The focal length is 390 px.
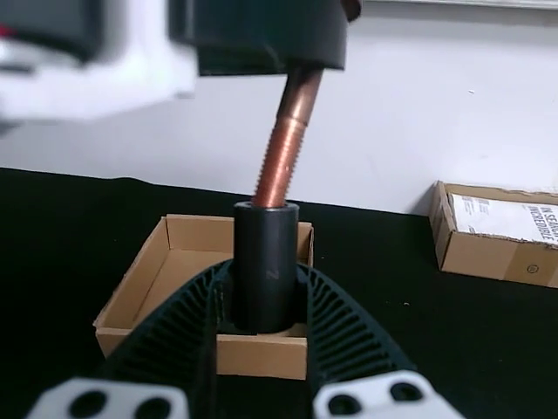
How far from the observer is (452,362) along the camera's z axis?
31.7 centimetres

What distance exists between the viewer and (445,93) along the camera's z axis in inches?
16.77

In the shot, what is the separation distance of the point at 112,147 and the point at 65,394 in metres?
0.50

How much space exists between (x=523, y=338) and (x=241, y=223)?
33.1cm

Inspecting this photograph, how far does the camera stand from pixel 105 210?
1.652 feet

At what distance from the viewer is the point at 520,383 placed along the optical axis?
30.0cm

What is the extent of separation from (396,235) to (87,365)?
34.3cm

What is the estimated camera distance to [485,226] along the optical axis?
0.41 metres

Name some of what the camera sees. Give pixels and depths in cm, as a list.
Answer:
- open cardboard box (143, 293): 36.8 cm
- black table (52, 218): 49.1 cm
- black sleeve (266, 244): 11.5 cm

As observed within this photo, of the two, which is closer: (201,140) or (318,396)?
(318,396)

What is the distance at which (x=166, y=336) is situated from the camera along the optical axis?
0.09 metres

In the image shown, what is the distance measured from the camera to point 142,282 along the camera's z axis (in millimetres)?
366

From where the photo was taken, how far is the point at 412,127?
0.45 metres

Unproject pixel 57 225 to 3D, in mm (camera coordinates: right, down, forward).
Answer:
(-264, 26, 479)

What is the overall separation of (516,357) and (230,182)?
36.3 cm

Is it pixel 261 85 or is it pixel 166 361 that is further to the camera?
pixel 261 85

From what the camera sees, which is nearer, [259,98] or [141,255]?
[141,255]

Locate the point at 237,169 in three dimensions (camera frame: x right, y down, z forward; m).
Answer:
(-0.050, -0.044, 0.516)
